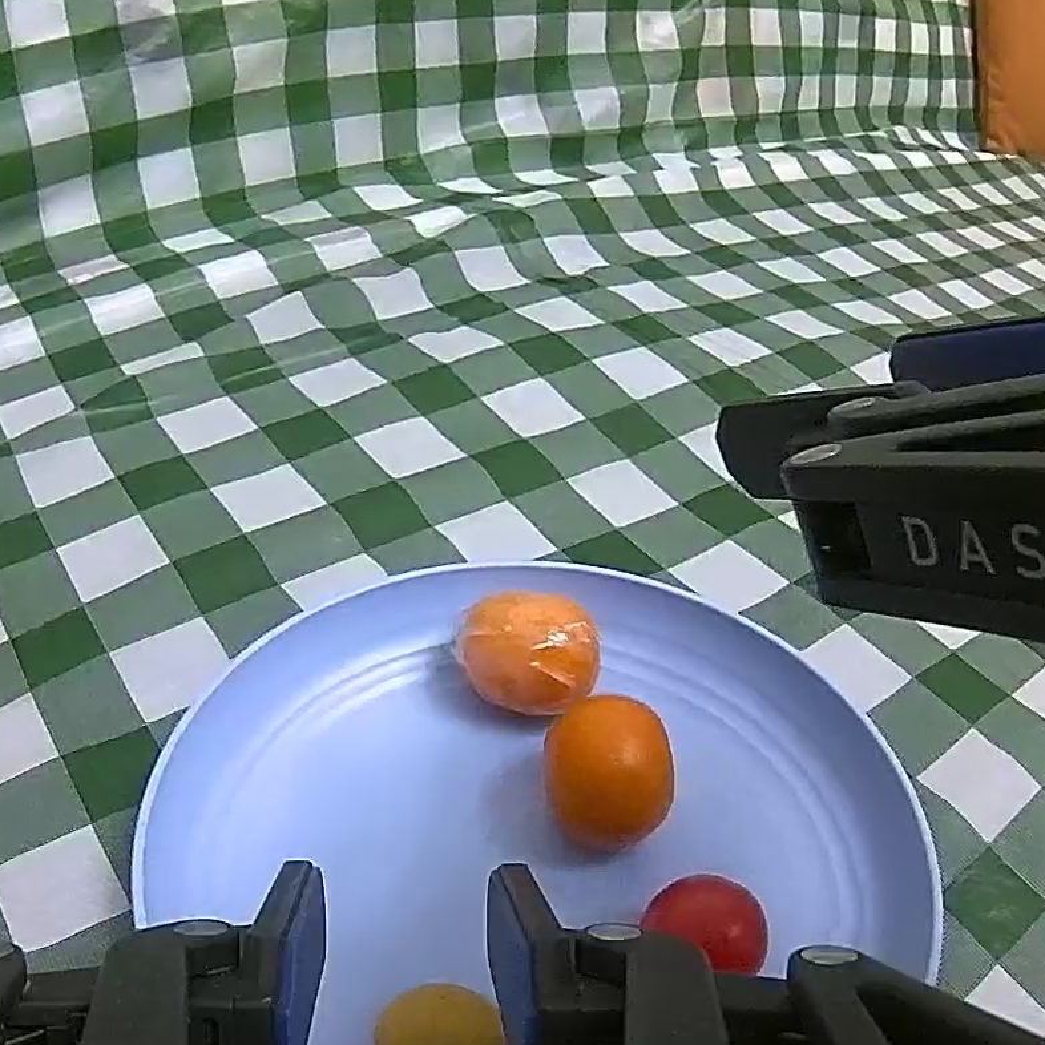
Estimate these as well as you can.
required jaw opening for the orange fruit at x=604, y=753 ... 33 mm
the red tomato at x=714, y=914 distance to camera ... 214 mm
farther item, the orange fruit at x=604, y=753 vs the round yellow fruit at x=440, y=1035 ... the orange fruit
